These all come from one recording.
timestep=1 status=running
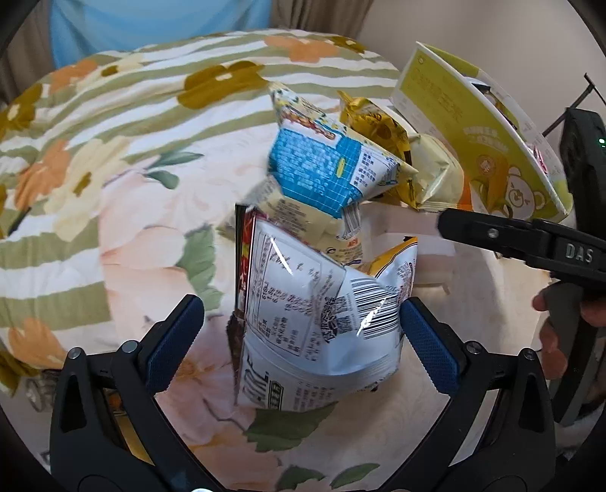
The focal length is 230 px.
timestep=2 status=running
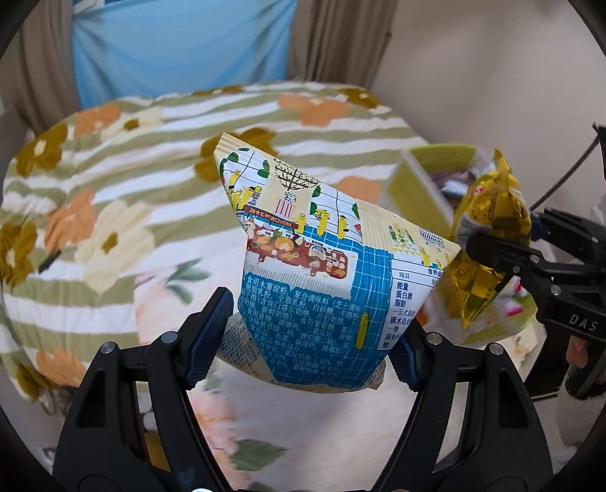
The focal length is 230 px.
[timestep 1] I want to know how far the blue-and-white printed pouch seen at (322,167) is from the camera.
approx. 11.5 centimetres
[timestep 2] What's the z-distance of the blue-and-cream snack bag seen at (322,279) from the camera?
approx. 6.7 centimetres
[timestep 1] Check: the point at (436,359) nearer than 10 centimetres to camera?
yes
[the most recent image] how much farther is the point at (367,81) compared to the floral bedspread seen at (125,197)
approx. 71.0 centimetres
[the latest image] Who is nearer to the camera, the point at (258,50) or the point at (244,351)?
the point at (244,351)
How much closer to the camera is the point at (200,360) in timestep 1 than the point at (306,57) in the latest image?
89.5 centimetres
